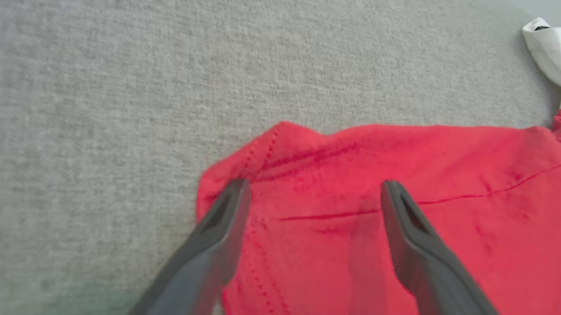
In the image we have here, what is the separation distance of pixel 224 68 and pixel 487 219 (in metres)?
0.123

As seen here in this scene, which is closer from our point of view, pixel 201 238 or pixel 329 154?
pixel 201 238

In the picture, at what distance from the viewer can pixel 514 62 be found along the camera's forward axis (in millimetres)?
213

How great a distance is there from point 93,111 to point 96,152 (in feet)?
0.040

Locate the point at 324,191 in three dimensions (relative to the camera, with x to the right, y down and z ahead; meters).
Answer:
(0.015, 0.011, 0.109)

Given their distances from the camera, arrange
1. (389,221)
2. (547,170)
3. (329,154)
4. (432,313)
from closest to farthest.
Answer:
1. (432,313)
2. (389,221)
3. (329,154)
4. (547,170)

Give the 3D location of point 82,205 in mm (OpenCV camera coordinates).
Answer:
(-49, 12, 82)

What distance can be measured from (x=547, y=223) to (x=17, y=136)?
0.665 feet

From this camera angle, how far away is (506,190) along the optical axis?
5.63 inches

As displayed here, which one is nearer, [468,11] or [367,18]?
[367,18]

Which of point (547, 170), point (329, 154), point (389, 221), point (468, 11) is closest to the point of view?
point (389, 221)

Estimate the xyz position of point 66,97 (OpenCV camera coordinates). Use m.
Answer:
(-0.057, -0.016, 0.091)

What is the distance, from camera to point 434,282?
0.222 ft

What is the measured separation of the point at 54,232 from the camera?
78mm

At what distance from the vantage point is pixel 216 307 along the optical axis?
86 mm

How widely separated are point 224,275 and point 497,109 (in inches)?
6.89

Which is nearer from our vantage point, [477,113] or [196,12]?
[196,12]

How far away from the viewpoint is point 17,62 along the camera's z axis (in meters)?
0.089

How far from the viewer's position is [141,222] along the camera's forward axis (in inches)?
3.38

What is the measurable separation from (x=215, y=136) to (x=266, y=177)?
0.020m

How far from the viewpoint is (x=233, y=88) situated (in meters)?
0.112

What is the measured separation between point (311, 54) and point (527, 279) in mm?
131

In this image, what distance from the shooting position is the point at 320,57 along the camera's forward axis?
0.443 ft
